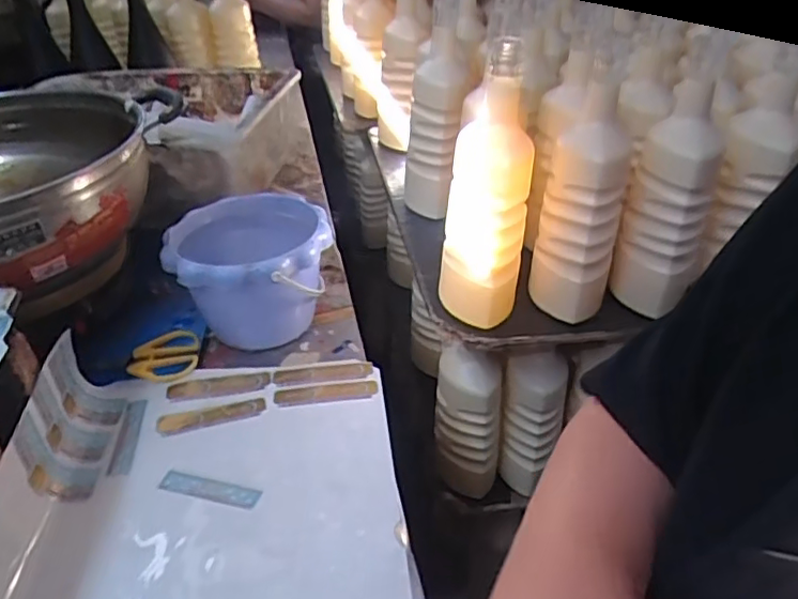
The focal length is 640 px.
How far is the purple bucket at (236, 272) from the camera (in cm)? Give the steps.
Endpoints: (162, 241), (334, 241)
Actual size: about 16.9 cm
Size in pixels = 334 - 162 = 172 px
Depth = focal length * actual size / size in pixels = 640 * 16.9 / 172 = 62.9 cm
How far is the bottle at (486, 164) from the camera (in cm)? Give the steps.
Endpoints: (511, 36), (473, 327)
Actual size: about 26.0 cm
Size in pixels = sqrt((511 - 473)^2 + (327 - 36)^2) = 293 px
Depth = focal length * actual size / size in pixels = 640 * 26.0 / 293 = 56.8 cm
